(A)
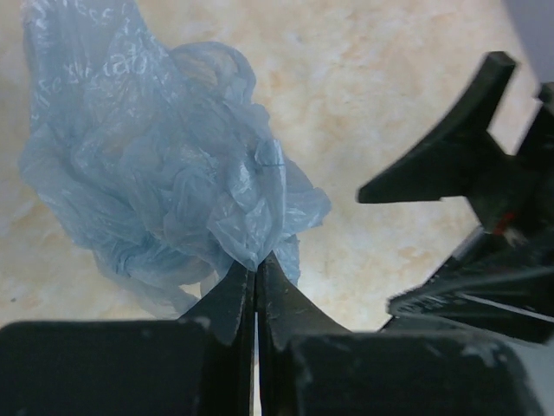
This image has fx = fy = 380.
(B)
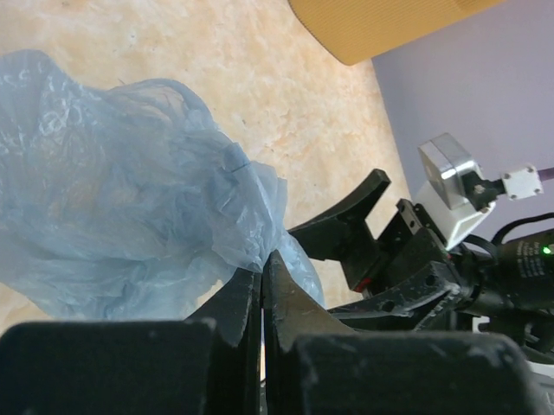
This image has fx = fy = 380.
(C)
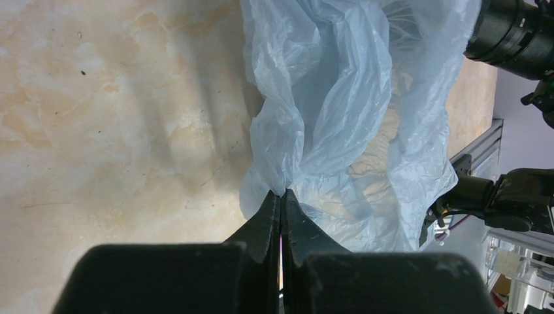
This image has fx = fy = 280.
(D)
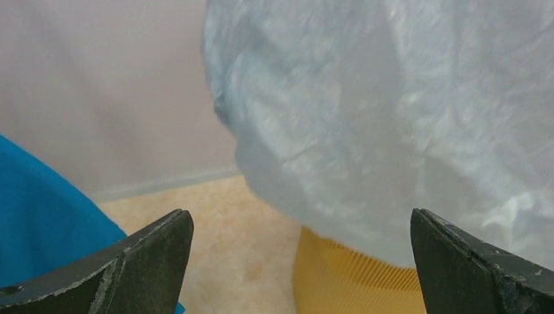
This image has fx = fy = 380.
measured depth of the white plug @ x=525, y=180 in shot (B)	24.6 cm
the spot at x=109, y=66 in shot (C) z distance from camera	15.6 cm
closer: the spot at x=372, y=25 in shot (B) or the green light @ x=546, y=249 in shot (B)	the green light @ x=546, y=249 in shot (B)
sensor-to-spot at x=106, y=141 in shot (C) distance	16.2 cm
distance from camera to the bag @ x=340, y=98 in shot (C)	16.5 cm
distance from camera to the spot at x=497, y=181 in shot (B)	25.0 cm
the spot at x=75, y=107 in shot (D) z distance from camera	67.2 cm
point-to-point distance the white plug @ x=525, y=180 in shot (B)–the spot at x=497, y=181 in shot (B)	1.6 cm
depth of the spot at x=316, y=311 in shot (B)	8.6 cm
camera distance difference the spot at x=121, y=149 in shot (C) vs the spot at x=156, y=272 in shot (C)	13.6 cm
